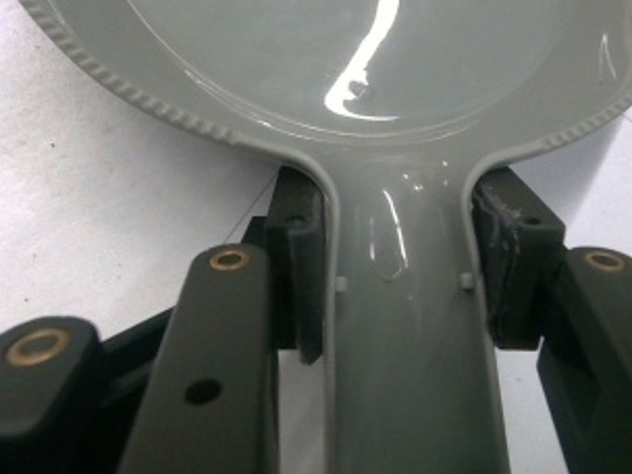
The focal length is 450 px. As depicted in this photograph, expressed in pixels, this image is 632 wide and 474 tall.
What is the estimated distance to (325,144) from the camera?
106mm

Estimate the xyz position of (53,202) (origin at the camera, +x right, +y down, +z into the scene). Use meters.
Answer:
(-0.064, -0.008, 0.117)

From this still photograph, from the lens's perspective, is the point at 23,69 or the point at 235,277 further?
the point at 23,69

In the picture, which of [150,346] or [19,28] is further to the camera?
[19,28]

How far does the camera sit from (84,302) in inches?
4.42

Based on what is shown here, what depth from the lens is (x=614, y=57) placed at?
0.336ft

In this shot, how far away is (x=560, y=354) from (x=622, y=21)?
3.61 inches

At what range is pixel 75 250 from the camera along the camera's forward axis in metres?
0.115

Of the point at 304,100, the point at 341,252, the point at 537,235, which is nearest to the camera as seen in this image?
the point at 537,235

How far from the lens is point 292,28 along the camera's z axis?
116 millimetres

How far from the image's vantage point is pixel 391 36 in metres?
0.116

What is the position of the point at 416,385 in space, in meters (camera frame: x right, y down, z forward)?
(0.018, 0.027, 0.080)

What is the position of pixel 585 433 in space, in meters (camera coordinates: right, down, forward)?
(0.039, 0.028, 0.061)

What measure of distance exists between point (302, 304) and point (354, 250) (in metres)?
0.017

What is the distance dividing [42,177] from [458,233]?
0.102 m

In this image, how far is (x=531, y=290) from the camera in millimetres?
74

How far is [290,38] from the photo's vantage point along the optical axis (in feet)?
0.379

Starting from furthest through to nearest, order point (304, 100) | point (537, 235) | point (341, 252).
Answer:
point (304, 100) → point (341, 252) → point (537, 235)

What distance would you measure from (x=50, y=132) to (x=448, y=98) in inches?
3.99

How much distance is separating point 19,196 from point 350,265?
85 millimetres

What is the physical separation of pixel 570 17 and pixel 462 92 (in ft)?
0.133

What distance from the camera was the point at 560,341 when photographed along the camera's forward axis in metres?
0.070
